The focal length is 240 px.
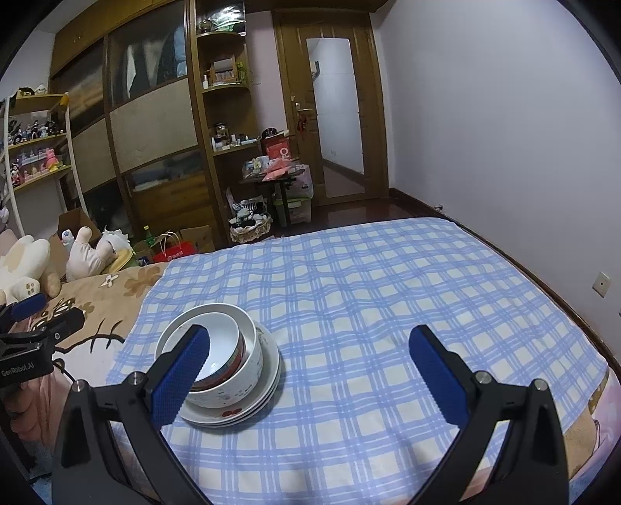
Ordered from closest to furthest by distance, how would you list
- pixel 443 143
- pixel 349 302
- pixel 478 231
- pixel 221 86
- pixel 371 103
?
1. pixel 349 302
2. pixel 221 86
3. pixel 478 231
4. pixel 443 143
5. pixel 371 103

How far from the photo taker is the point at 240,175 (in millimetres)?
1630

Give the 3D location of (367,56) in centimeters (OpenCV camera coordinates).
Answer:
(54.8, -189.6, 160.2)

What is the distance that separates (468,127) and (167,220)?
7.033 ft

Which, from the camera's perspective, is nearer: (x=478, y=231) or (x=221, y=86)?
(x=221, y=86)

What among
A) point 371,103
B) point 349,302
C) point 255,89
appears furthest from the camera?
point 371,103

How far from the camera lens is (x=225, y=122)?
144.3 cm

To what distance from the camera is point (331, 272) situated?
0.494m

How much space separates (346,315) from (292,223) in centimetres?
156.0

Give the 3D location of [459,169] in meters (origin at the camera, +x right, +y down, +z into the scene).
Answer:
(1.005, -0.596, 1.297)

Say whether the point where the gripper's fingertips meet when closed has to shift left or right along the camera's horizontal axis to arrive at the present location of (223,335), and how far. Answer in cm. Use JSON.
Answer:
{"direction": "left", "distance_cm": 10.8}

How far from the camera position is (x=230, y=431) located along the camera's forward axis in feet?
0.764

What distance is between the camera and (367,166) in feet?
7.095

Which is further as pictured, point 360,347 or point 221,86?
point 221,86

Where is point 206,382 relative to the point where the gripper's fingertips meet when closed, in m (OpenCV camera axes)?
(-0.111, 0.096, 0.084)

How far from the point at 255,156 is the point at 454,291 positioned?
1610 millimetres

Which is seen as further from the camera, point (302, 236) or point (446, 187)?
point (446, 187)

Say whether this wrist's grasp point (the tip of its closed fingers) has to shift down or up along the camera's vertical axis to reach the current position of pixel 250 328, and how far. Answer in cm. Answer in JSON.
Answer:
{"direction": "down", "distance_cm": 5.6}

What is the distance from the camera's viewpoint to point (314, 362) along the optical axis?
31.5 cm

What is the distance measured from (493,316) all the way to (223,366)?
410mm

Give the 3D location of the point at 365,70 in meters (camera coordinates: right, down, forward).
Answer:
(0.519, -1.752, 1.681)

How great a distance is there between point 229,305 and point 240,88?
1.594 m

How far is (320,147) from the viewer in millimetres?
2003

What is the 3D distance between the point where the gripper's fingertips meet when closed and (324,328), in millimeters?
247

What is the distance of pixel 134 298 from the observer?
0.511 meters

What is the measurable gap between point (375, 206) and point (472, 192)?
1.022m

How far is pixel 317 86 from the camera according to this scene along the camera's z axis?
1.749 meters
